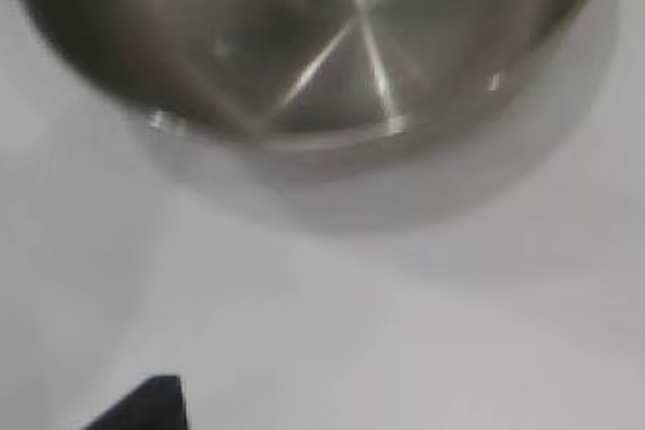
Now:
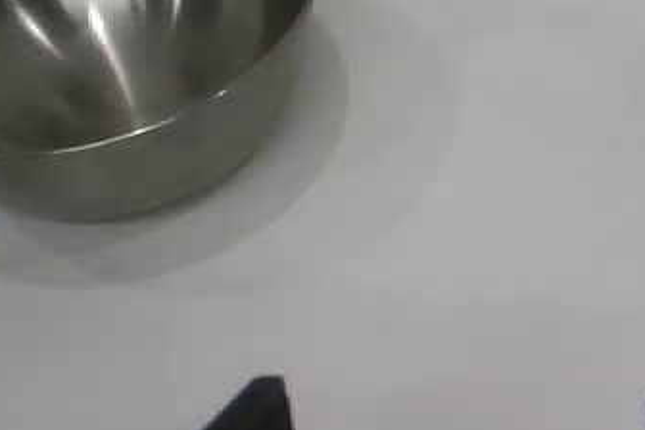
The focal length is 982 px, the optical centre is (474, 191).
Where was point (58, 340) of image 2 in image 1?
[249, 290]
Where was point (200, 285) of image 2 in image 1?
[403, 259]
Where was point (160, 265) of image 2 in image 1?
[364, 222]
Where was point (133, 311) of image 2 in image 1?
[328, 275]
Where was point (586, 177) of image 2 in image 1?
out of view
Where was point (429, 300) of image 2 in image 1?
out of view
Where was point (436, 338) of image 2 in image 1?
out of view
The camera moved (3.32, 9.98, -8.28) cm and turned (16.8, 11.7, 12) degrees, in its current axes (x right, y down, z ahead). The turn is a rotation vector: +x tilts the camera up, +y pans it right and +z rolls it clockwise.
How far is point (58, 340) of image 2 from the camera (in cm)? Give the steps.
Match in image 1: (249, 290)
Lens distortion: small
Corrected for the turn = (249, 290) rotated by (-16.8, -11.7, -12) degrees = (57, 695)
Parallax in y = 695 - 340 = 355 px
Pixels from centre = 695 - 191 = 504 px
Depth = (focal length * move down - pixels from centre * move ahead) / parallax = (982 * 9.98 - 504 * (-8.28)) / 355 = (9800.36 - (-4173.12)) / 355 = 13973.48 / 355 = 39.4 cm
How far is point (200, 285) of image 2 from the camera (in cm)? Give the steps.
Match in image 1: (403, 259)
Lens distortion: small
Corrected for the turn = (403, 259) rotated by (-16.8, -11.7, -12) degrees = (233, 608)
Parallax in y = 608 - 285 = 323 px
Pixels from centre = 608 - 191 = 417 px
Depth = (focal length * move down - pixels from centre * move ahead) / parallax = (982 * 9.98 - 417 * (-8.28)) / 323 = (9800.36 - (-3452.76)) / 323 = 13253.12 / 323 = 41.0 cm
